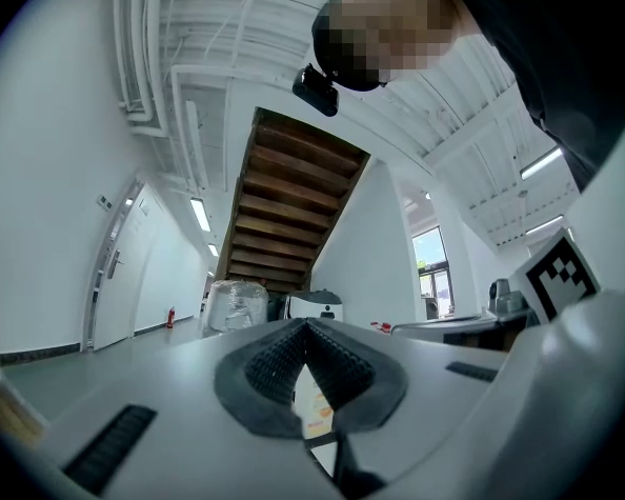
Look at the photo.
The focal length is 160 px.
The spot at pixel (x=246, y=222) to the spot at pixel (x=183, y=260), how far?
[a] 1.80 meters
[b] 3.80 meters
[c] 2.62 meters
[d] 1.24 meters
c
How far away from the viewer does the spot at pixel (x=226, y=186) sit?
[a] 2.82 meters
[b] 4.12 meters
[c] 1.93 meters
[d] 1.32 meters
c
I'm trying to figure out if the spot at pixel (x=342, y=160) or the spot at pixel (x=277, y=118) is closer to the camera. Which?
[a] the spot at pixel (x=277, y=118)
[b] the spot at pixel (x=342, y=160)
a
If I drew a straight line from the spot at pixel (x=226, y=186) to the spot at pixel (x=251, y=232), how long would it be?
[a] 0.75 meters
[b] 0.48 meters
a
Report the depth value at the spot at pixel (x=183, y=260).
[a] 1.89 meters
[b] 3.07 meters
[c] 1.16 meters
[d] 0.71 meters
b
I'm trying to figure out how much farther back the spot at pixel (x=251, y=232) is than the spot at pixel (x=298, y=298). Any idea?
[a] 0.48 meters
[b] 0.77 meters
a
